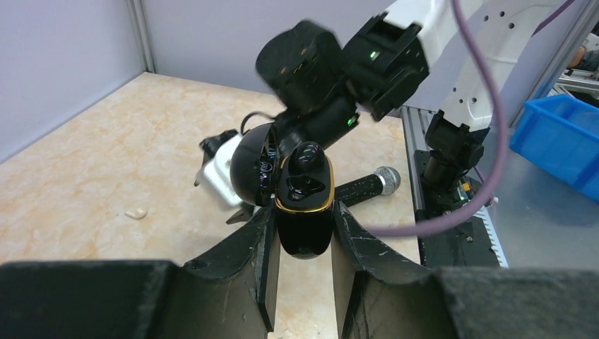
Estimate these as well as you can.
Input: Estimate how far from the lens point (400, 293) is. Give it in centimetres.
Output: ~4.2 cm
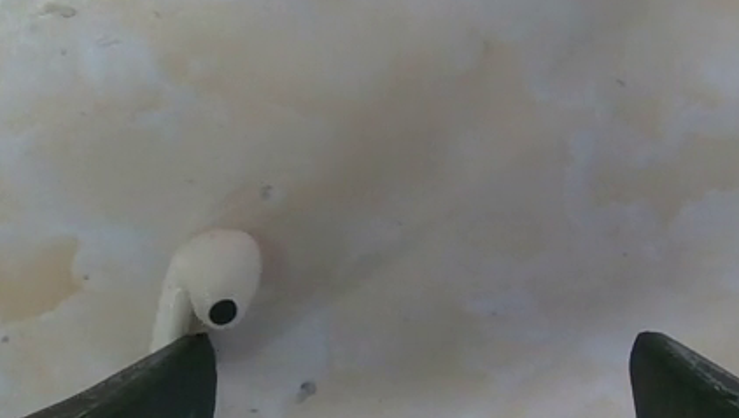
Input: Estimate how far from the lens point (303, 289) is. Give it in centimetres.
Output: ~15.2 cm
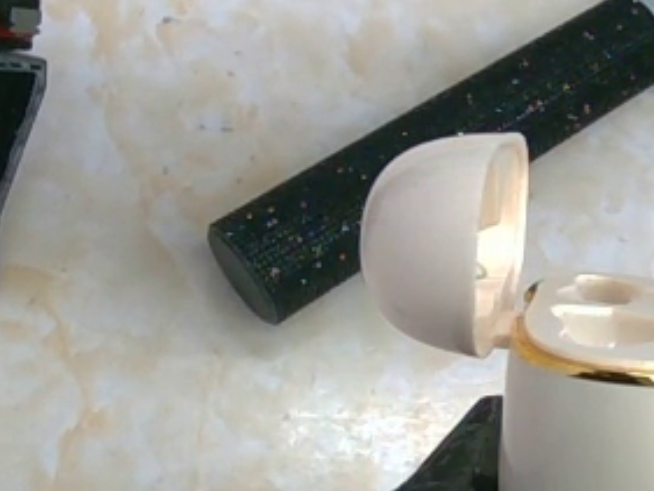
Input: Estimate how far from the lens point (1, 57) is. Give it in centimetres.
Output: ~30.6 cm
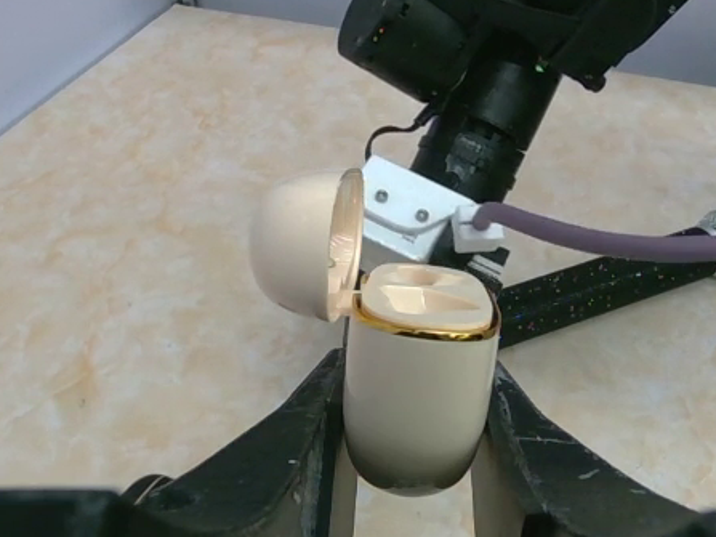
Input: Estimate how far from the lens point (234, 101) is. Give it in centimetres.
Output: ~72.3 cm
